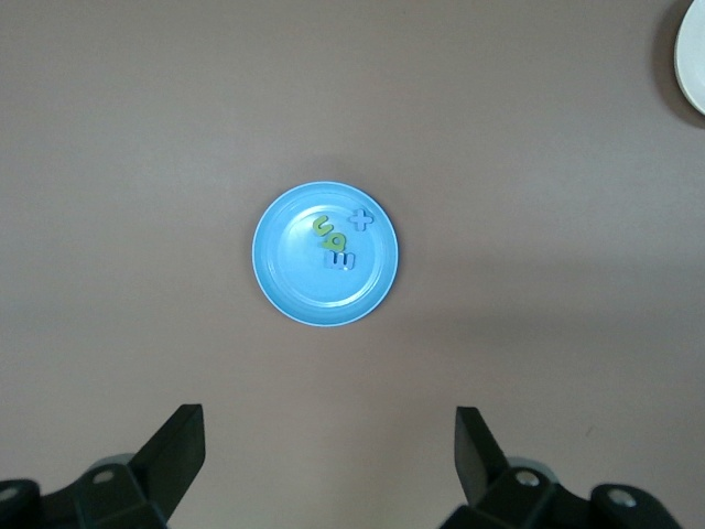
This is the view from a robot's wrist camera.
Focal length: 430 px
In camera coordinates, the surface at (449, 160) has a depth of 59.0 cm.
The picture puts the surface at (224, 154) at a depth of 59.5 cm.
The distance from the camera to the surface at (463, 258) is 60.7 cm.
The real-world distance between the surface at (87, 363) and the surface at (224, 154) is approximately 37.6 cm.
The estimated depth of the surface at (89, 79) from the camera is 58.4 cm.
